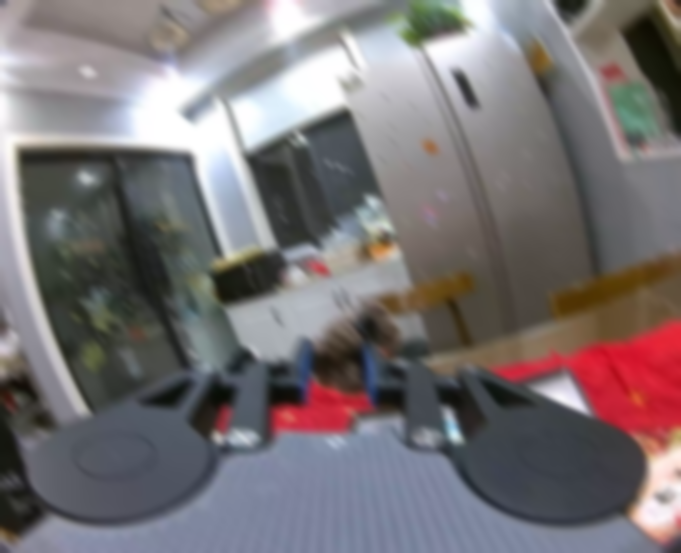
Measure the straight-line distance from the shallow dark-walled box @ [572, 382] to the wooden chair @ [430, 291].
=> About 3 feet.
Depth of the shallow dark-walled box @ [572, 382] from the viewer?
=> About 1 foot.
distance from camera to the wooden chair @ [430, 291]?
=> About 4 feet.
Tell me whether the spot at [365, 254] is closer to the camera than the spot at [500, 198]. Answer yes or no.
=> No.
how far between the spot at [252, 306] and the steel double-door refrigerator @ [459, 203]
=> About 5 feet.
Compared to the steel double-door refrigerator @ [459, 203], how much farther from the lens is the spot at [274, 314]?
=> About 3 feet.
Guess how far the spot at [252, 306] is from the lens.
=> About 7 feet.
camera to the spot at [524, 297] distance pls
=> About 4 feet.
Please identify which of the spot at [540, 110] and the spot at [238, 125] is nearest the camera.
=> The spot at [540, 110].
